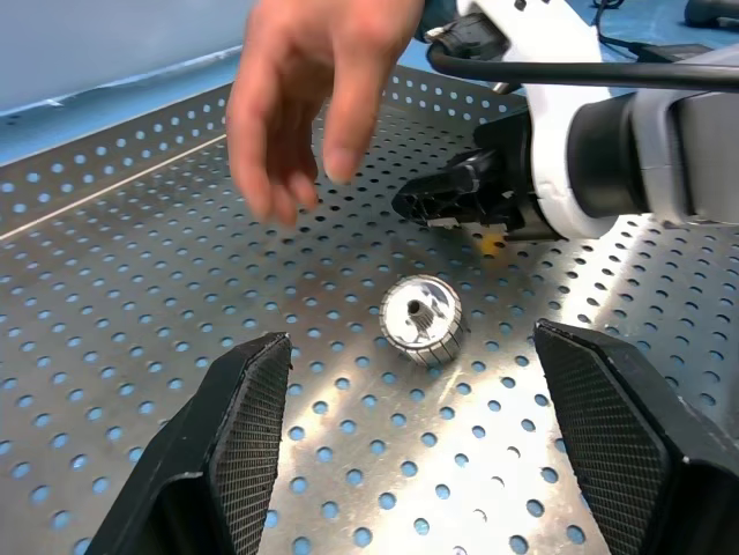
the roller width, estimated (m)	0.039
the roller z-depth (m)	0.216
